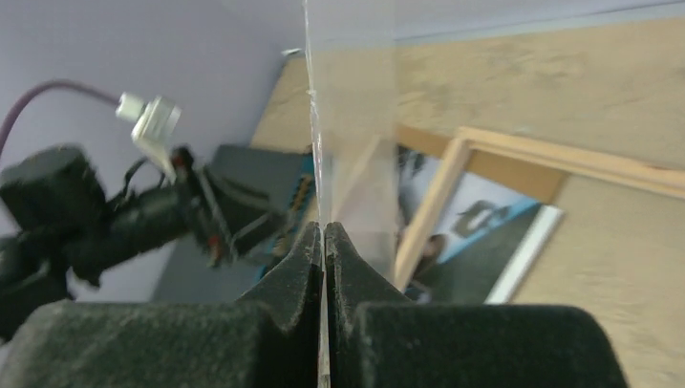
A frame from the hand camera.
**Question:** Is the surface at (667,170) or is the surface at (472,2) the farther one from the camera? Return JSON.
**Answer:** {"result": "surface at (472,2)"}

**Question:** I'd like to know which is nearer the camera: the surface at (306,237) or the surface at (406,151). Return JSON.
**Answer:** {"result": "surface at (306,237)"}

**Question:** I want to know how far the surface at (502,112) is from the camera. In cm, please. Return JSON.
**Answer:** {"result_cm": 52.9}

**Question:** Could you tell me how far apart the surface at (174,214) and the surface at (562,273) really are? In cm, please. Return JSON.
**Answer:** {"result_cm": 38.3}

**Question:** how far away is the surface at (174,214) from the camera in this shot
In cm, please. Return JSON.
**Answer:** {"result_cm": 38.1}

